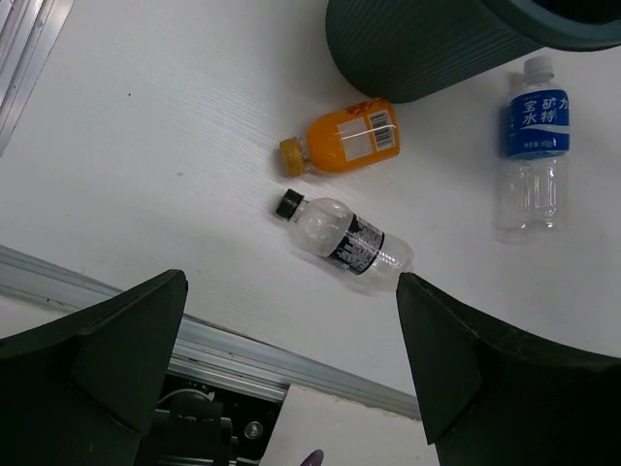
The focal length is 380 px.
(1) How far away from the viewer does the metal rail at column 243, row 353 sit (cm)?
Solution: 42.1 centimeters
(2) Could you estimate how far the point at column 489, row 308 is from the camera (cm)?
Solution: 49.2 centimeters
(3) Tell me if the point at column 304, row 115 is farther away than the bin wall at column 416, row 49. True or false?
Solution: true
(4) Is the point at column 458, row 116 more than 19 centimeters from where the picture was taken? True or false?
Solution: true
